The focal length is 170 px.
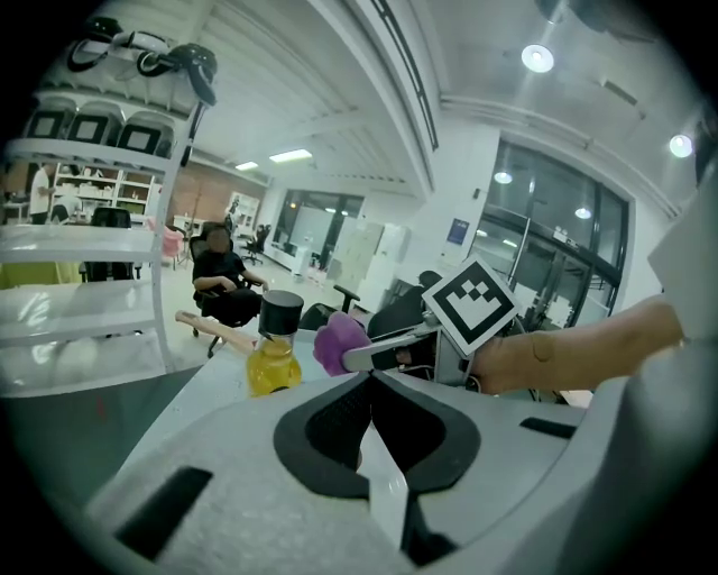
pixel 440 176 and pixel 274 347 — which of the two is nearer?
pixel 274 347

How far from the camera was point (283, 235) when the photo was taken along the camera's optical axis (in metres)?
5.047

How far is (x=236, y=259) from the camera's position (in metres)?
1.410

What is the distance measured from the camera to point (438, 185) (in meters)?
2.866

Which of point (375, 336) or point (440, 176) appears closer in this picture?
point (375, 336)

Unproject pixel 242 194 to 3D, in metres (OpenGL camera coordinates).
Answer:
(-3.864, 2.935, -4.239)

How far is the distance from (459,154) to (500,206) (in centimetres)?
132.0

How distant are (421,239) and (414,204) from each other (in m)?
0.732

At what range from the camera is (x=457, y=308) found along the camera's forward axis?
134mm

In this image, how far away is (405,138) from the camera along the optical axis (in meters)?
1.542

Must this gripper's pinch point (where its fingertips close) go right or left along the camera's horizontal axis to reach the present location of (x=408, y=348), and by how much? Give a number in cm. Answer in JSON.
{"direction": "right", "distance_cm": 3.4}

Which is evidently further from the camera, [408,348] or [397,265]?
[397,265]

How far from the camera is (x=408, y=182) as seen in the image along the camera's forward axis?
8.206 feet

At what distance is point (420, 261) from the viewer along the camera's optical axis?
306.9 cm

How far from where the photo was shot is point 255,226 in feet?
16.476

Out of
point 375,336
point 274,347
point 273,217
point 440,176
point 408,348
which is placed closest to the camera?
point 274,347

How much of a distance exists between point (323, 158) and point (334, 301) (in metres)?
3.015

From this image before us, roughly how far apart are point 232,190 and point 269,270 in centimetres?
298.0

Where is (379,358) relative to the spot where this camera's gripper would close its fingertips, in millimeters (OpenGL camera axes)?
(6, -22, -62)

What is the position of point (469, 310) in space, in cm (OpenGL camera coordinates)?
(8.7, -1.9, -13.0)

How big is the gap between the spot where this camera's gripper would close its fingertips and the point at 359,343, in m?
0.103

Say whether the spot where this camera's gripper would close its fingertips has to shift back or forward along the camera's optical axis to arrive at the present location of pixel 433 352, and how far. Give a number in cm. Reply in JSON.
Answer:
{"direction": "forward", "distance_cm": 4.4}

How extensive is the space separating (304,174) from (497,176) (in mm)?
4760

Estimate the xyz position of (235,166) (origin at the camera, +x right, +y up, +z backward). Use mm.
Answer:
(-3892, 3614, -3645)

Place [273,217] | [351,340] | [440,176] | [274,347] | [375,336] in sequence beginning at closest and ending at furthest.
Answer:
[274,347], [351,340], [375,336], [440,176], [273,217]

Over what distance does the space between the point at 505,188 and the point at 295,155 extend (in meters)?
3.978

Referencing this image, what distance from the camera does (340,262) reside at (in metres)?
3.373
